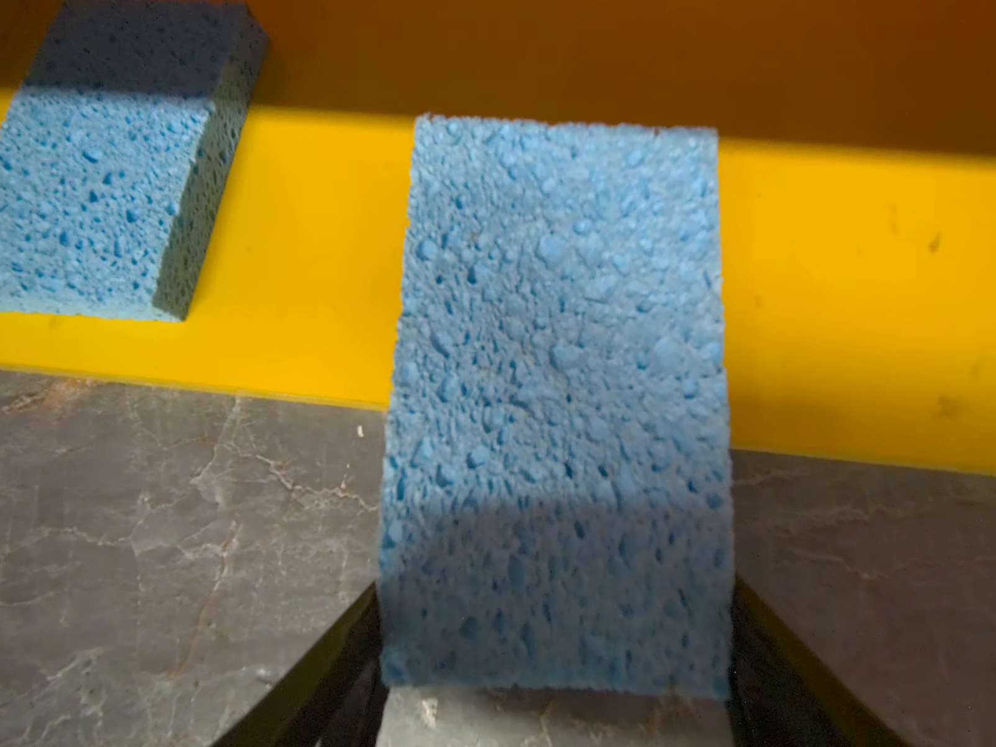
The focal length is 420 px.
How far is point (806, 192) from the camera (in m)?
0.15
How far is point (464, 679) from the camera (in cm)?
8.0
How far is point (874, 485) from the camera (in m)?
0.13
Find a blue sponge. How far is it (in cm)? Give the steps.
Location: (559, 566)
Edge pixels: (391, 400), (728, 413)
Apparent size = sqrt((728 - 391)^2 + (413 - 400)^2) = 337 px
Physical size: about 7.2 cm
Distance from the camera = focal length * physical size / apparent size = 420 * 7.2 / 337 = 9.0 cm
